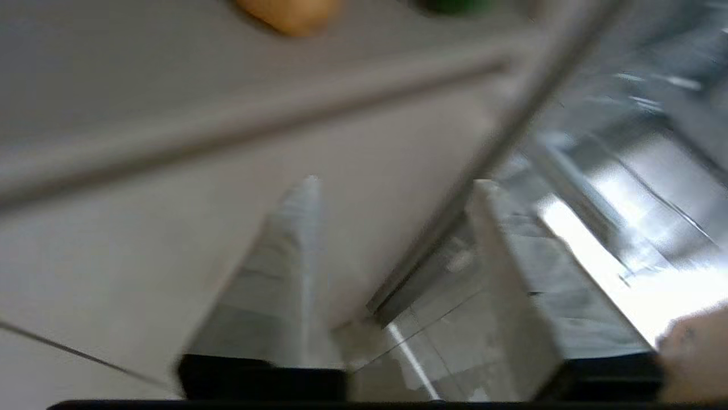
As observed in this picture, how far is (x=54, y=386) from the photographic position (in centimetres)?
48.8

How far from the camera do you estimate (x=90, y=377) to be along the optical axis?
0.521 meters

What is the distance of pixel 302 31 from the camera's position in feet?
0.819

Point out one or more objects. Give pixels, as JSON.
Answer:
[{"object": "potato", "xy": [290, 14]}]
